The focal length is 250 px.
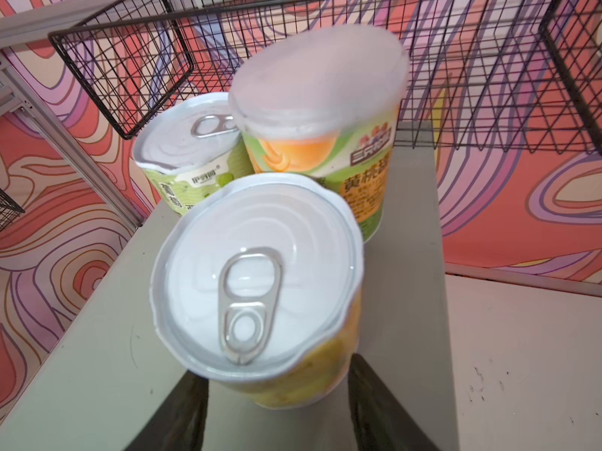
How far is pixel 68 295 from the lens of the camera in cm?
58.2

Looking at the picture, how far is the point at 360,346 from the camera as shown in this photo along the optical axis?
0.406ft

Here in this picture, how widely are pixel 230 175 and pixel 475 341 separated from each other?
0.484 meters

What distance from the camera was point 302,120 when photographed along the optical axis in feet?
0.301

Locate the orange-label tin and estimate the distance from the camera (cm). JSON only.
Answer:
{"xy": [318, 117], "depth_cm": 9.1}

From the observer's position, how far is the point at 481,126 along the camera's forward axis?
1.160 feet

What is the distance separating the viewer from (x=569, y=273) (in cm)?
49.6

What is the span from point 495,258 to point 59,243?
94.2 centimetres

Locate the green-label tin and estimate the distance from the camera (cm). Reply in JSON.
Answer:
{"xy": [185, 156], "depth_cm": 13.2}

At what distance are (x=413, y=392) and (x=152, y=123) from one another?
0.653 feet

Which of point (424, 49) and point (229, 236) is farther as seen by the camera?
point (424, 49)

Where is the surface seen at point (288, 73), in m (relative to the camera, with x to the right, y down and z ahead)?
(-0.006, -0.060, 0.106)

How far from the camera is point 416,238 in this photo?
0.508 feet

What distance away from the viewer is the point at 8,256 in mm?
463

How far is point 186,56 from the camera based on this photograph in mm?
305

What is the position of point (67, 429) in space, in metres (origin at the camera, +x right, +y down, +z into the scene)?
(-0.117, 0.096, 0.115)

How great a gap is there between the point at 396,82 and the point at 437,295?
0.314 ft

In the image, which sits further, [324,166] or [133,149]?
[133,149]

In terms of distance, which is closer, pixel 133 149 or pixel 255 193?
pixel 255 193

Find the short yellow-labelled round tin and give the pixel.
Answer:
[256,273]
